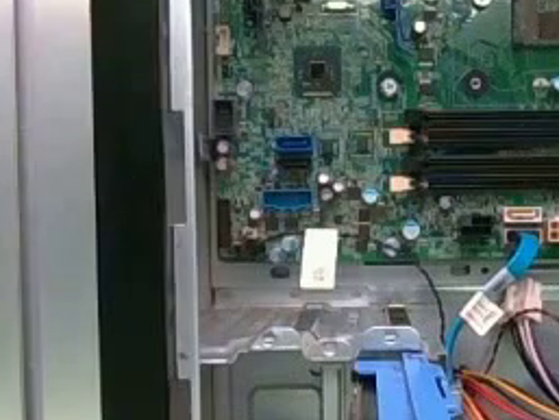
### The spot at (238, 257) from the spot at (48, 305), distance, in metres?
0.10

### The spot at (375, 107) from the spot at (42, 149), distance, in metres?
0.16

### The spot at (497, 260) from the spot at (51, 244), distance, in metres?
0.21

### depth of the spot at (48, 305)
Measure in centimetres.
43

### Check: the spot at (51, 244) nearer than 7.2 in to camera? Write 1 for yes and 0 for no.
0

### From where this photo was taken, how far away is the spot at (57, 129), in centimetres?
43

